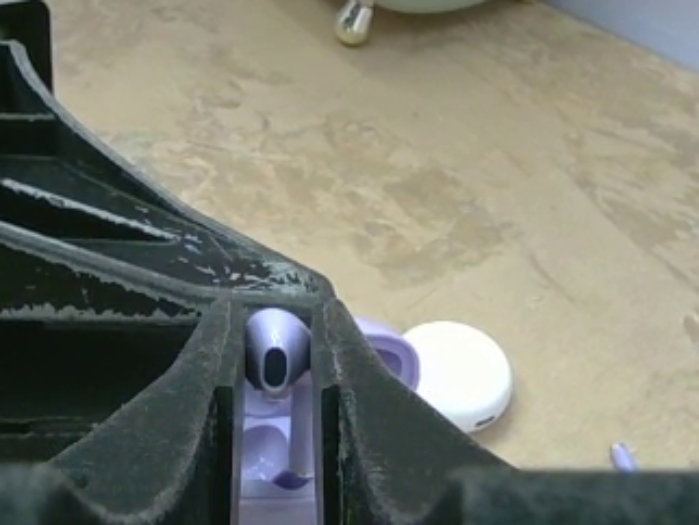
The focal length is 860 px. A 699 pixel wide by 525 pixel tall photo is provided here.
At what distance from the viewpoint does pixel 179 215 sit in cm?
18.4

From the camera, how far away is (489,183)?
464 mm

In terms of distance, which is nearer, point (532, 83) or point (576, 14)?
point (532, 83)

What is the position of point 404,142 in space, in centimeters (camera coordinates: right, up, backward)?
(3.1, 6.9, -48.8)

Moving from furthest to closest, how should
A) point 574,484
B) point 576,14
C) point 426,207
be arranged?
point 576,14
point 426,207
point 574,484

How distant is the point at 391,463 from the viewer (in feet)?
0.263

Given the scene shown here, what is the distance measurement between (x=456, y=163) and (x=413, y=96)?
72 millimetres

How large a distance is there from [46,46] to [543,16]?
1.451 ft

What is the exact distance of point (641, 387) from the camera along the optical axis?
364 millimetres

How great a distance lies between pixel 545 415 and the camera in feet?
1.145

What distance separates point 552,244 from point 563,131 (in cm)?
10.8

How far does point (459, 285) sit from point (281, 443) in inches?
9.83

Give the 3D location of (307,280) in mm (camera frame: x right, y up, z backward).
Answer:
(-9, -4, -172)

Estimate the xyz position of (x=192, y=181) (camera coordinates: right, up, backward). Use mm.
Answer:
(-84, 43, -449)

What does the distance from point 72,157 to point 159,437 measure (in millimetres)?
125

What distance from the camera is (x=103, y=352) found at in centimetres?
18.0

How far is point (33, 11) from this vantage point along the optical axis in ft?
0.844

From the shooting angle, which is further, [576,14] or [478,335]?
[576,14]

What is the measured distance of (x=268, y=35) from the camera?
22.70 inches

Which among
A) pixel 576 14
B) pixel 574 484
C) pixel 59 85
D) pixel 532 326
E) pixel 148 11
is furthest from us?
pixel 576 14

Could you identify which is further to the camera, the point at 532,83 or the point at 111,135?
the point at 532,83

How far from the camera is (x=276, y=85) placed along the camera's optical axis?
1.728 feet

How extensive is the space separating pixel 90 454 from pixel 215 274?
89 mm
